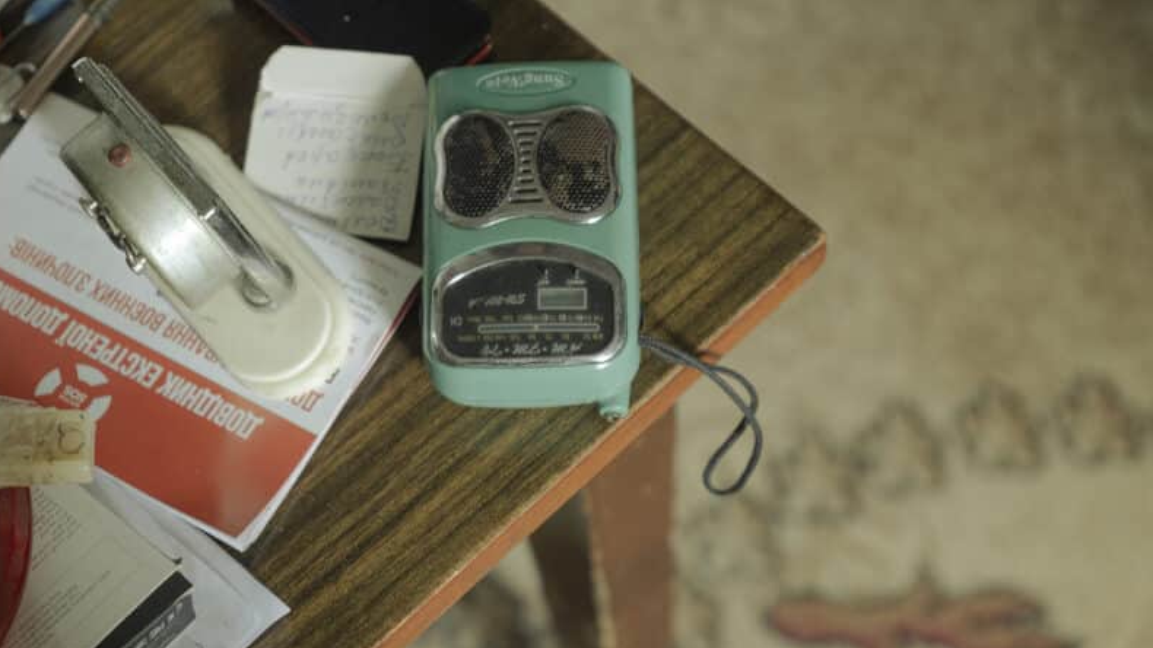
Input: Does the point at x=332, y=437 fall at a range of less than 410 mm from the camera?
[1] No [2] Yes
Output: [1] No
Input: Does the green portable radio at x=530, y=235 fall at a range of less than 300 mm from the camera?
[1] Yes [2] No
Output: [2] No
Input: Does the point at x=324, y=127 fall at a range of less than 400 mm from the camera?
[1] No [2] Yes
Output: [1] No
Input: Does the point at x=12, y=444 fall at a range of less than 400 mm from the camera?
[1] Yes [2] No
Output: [2] No
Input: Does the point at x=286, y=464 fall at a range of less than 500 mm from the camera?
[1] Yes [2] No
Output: [2] No
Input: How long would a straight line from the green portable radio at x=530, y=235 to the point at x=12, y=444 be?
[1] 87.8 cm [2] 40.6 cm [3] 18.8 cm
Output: [3] 18.8 cm
